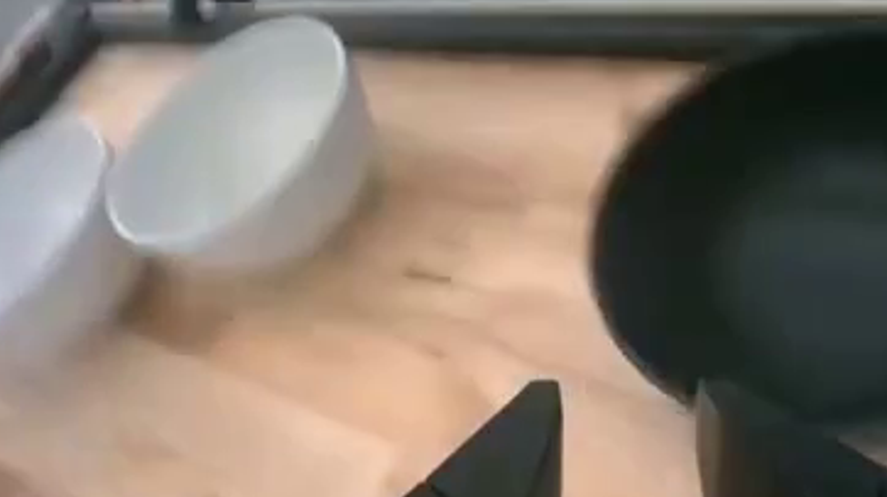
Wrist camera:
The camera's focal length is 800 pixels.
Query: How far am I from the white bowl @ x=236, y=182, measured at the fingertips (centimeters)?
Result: Roughly 42.1 centimeters
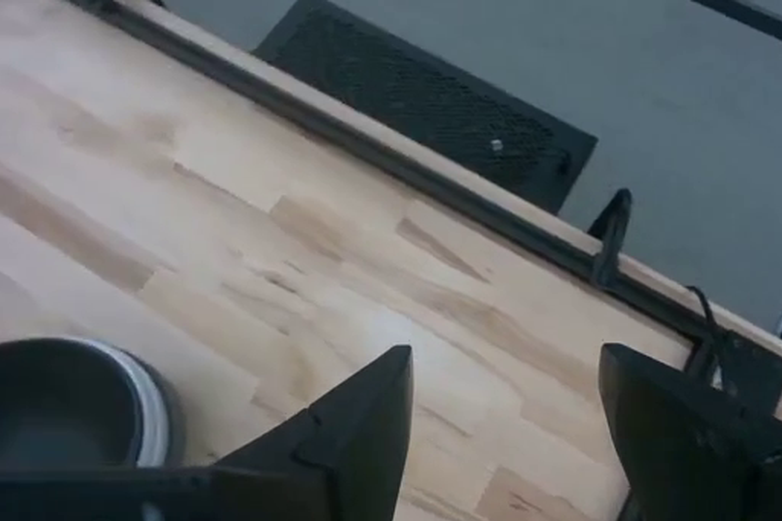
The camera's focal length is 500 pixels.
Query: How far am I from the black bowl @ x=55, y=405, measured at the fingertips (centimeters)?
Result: Roughly 38.4 centimeters
